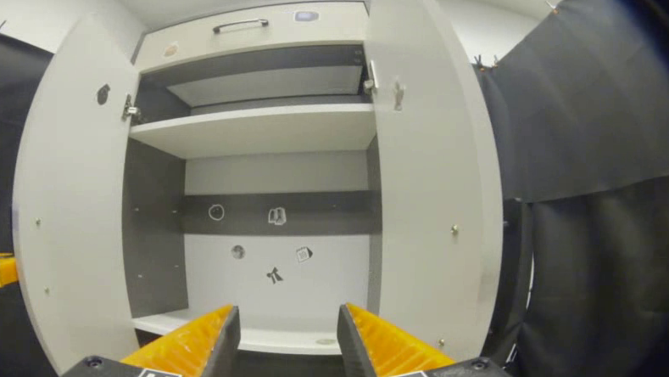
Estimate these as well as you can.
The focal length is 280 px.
Is point (95, 231) less than 60 mm from the camera? Return a boolean. Answer: False
Give an estimate of the distance between point (353, 146) and point (422, 302). Measure in millimetres. Answer: ~215 mm
Point (104, 293) from point (339, 165), distance in millimetres? Answer: ~286 mm
Judging from the image, how far is point (95, 231) from point (406, 154) in millimetres? Answer: ~233 mm
Ranking point (135, 268) and point (339, 165) by distance from the camera, which comes out farther? Answer: Point (339, 165)
